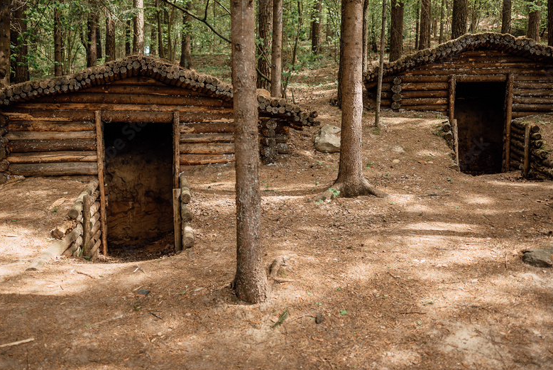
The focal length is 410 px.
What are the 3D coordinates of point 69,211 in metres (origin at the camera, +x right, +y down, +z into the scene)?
(-3.68, 0.46, 7.36)

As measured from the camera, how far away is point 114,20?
11.9 m

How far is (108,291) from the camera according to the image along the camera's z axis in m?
4.99

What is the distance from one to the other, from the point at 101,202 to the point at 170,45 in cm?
899

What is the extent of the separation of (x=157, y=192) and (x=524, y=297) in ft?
31.8

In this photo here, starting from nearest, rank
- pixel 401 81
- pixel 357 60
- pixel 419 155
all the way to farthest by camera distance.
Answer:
pixel 357 60
pixel 419 155
pixel 401 81

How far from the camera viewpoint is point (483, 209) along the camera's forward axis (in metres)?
7.48

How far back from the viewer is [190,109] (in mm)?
9686

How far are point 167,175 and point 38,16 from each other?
5020 mm

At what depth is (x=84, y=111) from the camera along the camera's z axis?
912cm

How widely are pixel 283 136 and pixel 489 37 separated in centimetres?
750

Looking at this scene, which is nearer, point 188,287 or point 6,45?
point 188,287

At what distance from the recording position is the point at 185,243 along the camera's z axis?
21.8ft

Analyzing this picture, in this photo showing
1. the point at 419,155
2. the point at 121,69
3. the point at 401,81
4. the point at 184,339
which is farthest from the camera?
the point at 401,81

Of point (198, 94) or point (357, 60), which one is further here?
point (198, 94)

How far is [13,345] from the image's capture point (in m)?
3.87

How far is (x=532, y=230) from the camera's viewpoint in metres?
6.31

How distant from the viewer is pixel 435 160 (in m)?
10.8

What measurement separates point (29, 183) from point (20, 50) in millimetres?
6597

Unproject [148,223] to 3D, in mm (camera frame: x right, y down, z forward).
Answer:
(-3592, 1069, 11659)

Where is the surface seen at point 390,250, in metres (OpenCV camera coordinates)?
(1.58, 0.90, 5.75)

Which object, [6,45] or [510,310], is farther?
[6,45]

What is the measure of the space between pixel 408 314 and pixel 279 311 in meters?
1.32
